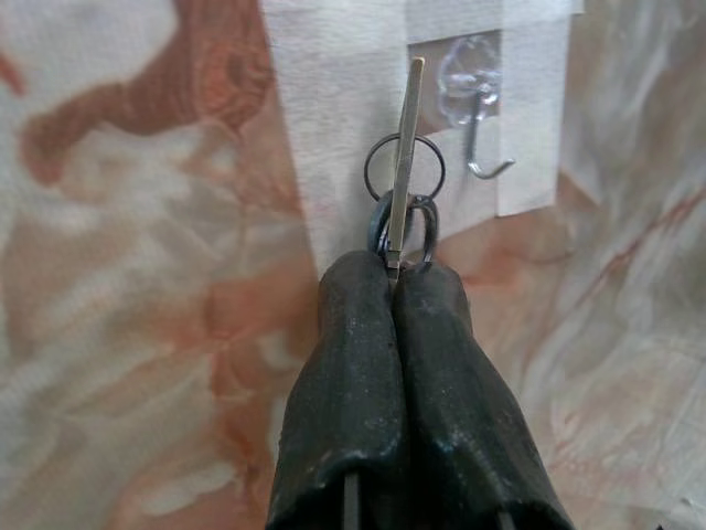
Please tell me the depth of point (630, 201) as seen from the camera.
21.8 centimeters
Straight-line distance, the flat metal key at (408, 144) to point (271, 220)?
4.1 centimeters
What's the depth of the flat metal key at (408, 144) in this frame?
11.6 centimeters
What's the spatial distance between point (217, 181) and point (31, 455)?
7.8 centimeters
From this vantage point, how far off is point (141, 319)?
10.7 centimeters
